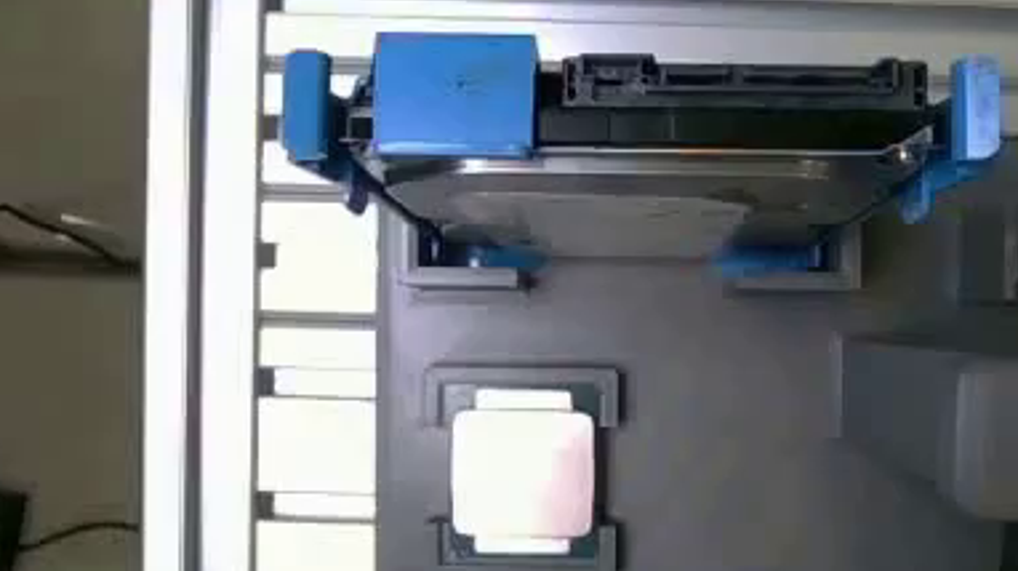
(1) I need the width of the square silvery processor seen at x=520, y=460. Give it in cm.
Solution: 4.2 cm
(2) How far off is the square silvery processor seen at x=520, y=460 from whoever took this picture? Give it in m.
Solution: 0.312 m
